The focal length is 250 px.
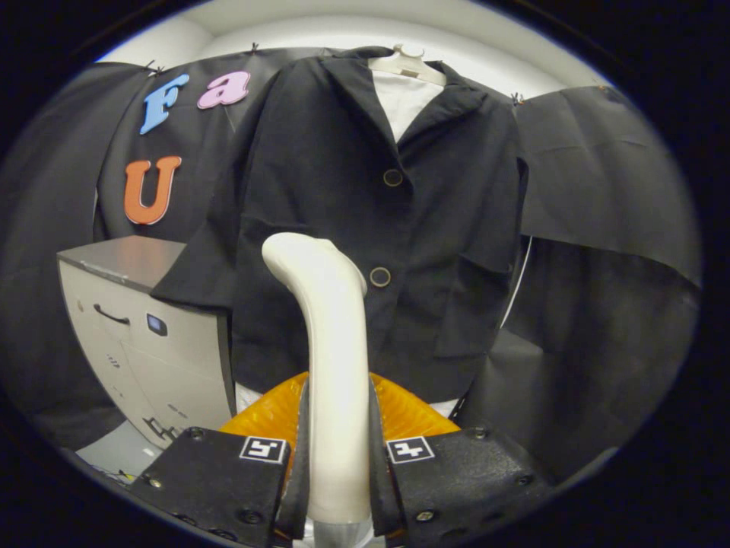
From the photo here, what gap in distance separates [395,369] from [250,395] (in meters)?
0.196

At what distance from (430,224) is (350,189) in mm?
105

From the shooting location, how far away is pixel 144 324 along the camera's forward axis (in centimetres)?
25.4

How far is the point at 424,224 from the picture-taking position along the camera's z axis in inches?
11.12

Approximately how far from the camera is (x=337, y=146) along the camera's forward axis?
25.6cm

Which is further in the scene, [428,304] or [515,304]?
[515,304]

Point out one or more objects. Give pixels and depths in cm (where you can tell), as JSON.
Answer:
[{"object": "pale hanger", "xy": [407, 65]}, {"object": "garment steamer", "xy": [328, 342]}, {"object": "grey cabinet", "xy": [138, 335], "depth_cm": 25.7}, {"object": "black jacket", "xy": [321, 167], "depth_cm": 25.5}, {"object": "white shirt", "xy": [407, 99], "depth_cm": 27.1}]

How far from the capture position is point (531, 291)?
0.759m

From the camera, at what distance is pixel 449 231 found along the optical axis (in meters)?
0.282

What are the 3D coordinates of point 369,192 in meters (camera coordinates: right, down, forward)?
(0.007, -0.108, 0.268)

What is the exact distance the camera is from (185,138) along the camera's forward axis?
1.790 feet

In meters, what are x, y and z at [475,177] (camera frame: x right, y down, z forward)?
(0.155, -0.150, 0.287)

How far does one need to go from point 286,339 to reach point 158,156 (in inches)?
36.26

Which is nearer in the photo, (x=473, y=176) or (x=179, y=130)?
(x=473, y=176)

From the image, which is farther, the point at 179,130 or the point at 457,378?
the point at 179,130

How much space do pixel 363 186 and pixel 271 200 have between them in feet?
0.350

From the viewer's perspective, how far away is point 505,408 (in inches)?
25.82

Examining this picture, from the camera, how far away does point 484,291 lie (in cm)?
30.0
